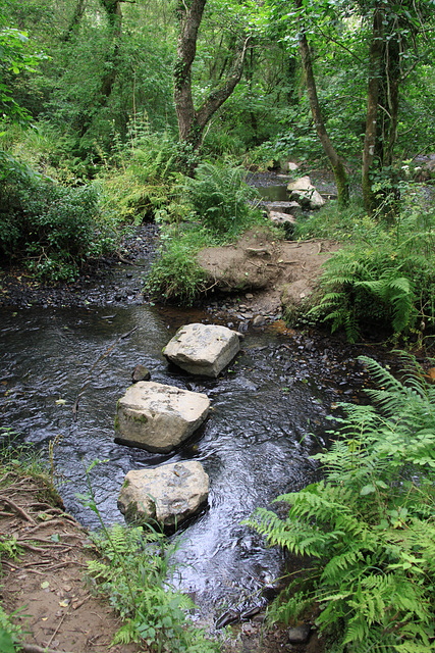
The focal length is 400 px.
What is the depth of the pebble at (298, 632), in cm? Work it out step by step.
Edge pixels: (288, 633), (310, 633)
Real size ≈ 12.8 cm
Size in the image = 310 − 288 = 22 px
Distance from the camera = focal length × real size / size in the image = 400 × 12.8 / 22 = 232.7 cm
